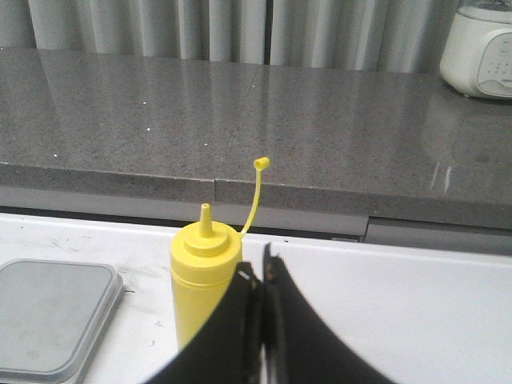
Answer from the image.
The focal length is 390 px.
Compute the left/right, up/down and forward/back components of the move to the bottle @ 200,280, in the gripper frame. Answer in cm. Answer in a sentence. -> Move 4.7 cm to the left, 11.3 cm down and 17.0 cm forward.
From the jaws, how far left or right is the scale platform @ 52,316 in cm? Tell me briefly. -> About 21.4 cm to the left, I think.
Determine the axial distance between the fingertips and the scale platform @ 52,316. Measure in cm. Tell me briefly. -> Looks like 23.9 cm.
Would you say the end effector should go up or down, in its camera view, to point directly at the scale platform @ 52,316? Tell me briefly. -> Down, toward the scale platform @ 52,316.
